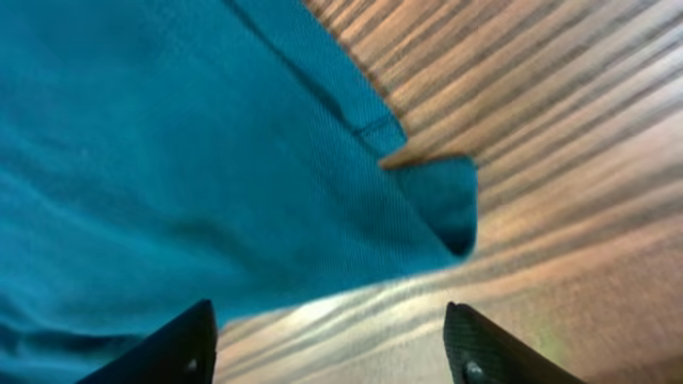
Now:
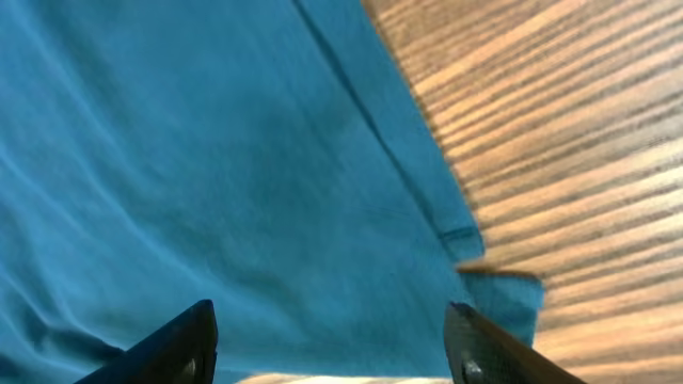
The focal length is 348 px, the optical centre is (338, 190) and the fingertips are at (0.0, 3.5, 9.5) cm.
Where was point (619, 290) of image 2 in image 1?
[551, 149]
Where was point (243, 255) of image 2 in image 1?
[166, 206]
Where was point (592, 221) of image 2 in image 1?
[508, 77]
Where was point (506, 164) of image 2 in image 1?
[404, 35]
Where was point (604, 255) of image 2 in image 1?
[529, 114]
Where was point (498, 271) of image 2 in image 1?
[427, 159]
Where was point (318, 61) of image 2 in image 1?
out of view
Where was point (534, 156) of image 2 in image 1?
[430, 16]
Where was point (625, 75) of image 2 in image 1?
out of view
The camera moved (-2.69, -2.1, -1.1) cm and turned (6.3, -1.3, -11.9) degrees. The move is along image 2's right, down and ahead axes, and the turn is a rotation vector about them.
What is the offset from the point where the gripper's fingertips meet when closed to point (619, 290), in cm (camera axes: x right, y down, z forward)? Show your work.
In image 1: (551, 149)
Lens distortion: small
Without the rotation = (551, 149) rotated by (-6.3, 1.3, 11.9) degrees = (562, 233)
Parallax in x = 562 - 619 = -57 px
Pixels from centre = 562 - 338 = 224 px
Depth = (focal length × move right - pixels from centre × move ahead) / parallax = (348 × (-2.69) - 224 × (-1.1)) / (-57) = (-936.12 - (-246.4)) / (-57) = -689.72 / (-57) = 12.1 cm
Right of the camera = (x - centre x) × depth / focal length = (619 - 338) × 12.1 / 348 = 9.8 cm
Down from the camera = (y - centre y) × depth / focal length = (290 - 190) × 12.1 / 348 = 3.5 cm
Offset = (right, down, depth) - fingertips = (9.8, 3.5, 12.1) - (0.0, 3.5, 9.5) = (9.8, 0.0, 2.6) cm
Would closing now pinch that exact spot? no
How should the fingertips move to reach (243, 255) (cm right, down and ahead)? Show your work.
In image 1: (166, 206)
Lens distortion: small
Without the rotation = (166, 206) rotated by (-6.3, 1.3, 11.9) degrees = (171, 209)
Parallax in x = 171 - 243 = -72 px
Pixels from centre = 171 - 338 = -167 px
Depth = (focal length × move right - pixels from centre × move ahead) / parallax = (348 × (-2.69) - (-167) × (-1.1)) / (-72) = (-936.12 - 183.7) / (-72) = -1119.82 / (-72) = 15.6 cm
Right of the camera = (x - centre x) × depth / focal length = (243 - 338) × 15.6 / 348 = -4.3 cm
Down from the camera = (y - centre y) × depth / focal length = (255 - 190) × 15.6 / 348 = 2.9 cm
Offset = (right, down, depth) - fingertips = (-4.3, 2.9, 15.6) - (0.0, 3.5, 9.5) = (-4.3, -0.6, 6.1) cm
Would closing now pinch that exact spot? no
